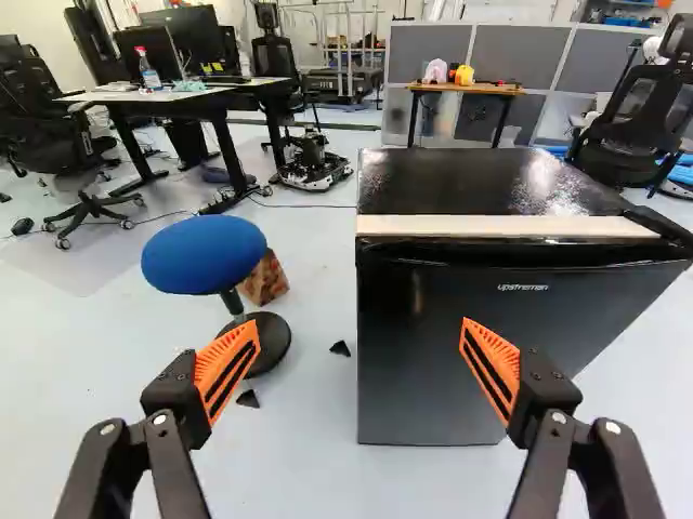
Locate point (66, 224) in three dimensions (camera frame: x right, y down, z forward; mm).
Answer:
(-2113, -334, 1827)

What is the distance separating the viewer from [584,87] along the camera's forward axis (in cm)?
235.7

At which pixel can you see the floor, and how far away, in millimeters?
(315, 482), 743 millimeters

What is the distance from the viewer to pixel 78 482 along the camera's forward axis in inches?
3.17

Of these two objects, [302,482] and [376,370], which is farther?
[302,482]

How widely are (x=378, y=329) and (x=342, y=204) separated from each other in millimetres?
1743

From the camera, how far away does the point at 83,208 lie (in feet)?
5.666

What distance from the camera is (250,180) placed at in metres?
2.241

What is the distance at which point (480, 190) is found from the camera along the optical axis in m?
0.444

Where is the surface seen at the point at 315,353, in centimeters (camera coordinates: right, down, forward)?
(-16.9, 34.1, 106.2)

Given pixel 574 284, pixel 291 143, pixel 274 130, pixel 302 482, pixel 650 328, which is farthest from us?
pixel 291 143

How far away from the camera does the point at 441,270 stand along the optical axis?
33.9 cm

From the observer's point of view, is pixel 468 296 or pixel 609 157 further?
pixel 609 157

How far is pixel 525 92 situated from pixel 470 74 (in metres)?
0.663

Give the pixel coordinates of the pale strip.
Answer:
(497, 226)

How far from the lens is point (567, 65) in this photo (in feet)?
7.489

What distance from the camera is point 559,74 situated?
7.655ft

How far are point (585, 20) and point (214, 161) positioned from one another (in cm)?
378.3

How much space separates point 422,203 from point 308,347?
85.5 cm

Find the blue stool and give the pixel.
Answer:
(204, 254)
